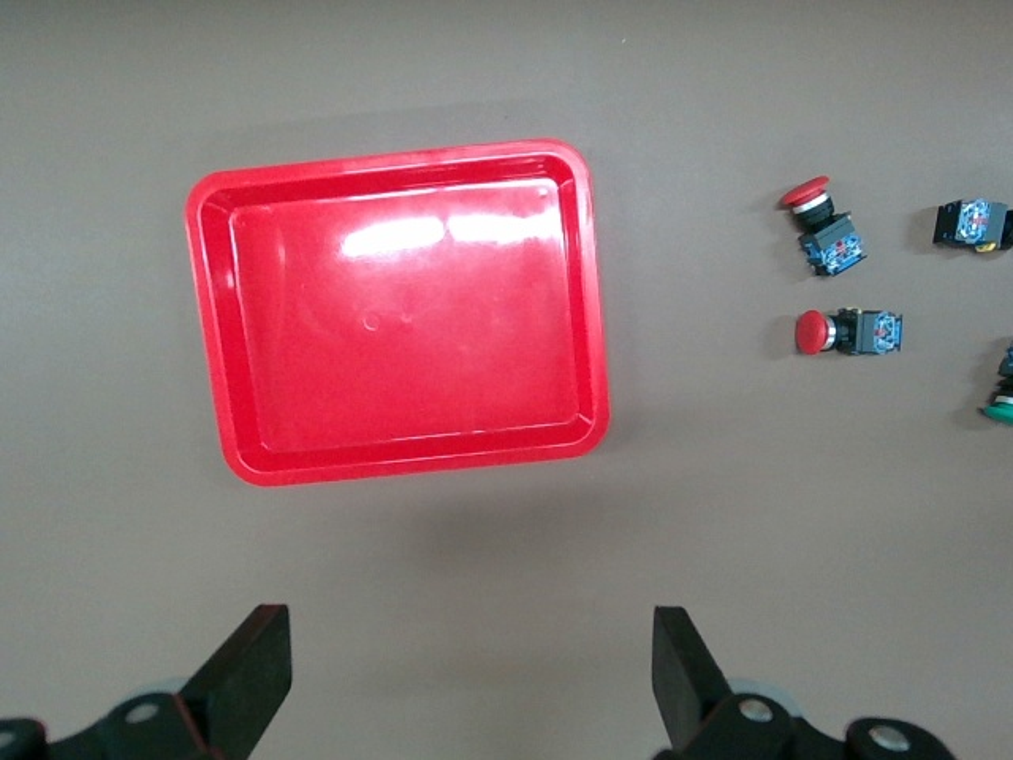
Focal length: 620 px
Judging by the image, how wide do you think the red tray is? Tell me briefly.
Probably around 33.1cm.
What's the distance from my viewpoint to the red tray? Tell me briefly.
Its depth is about 49.0cm.
